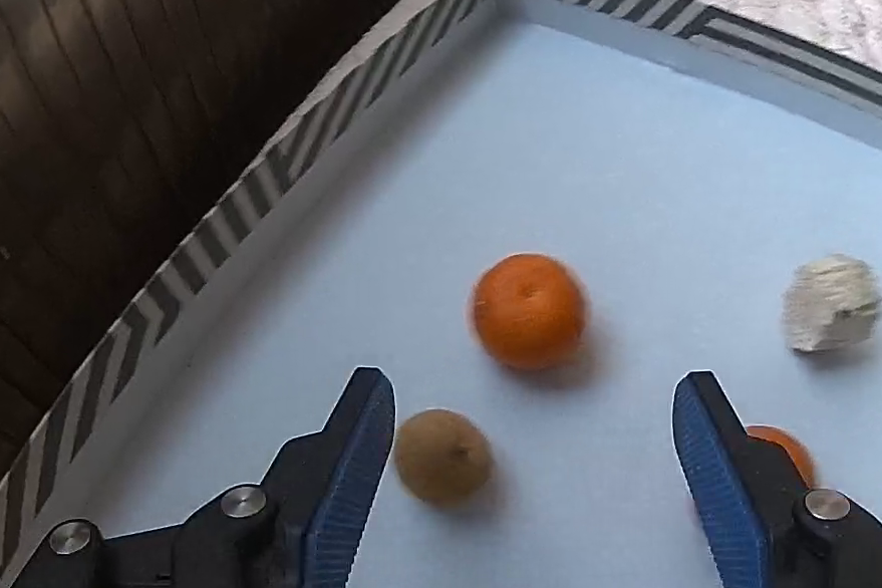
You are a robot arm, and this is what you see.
width of the orange fruit at pixel (530,309) in scene ... 3.1 cm.
real distance the orange fruit at pixel (530,309) to the brown fruit at pixel (441,454) ... 4.4 cm.
closest between the brown fruit at pixel (441,454) and the orange fruit at pixel (530,309) ... The brown fruit.
